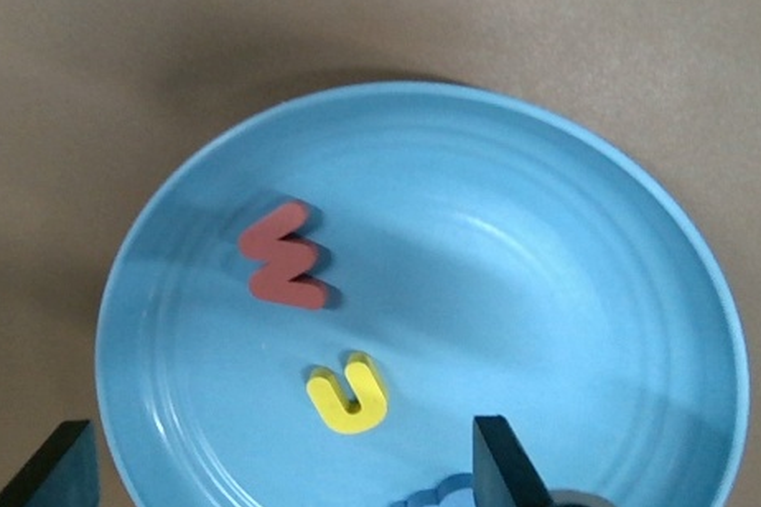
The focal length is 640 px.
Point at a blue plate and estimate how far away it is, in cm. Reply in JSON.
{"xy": [516, 274], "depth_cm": 20.1}
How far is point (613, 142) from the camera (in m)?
0.192
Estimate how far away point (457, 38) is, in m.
0.192
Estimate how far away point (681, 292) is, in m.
0.183
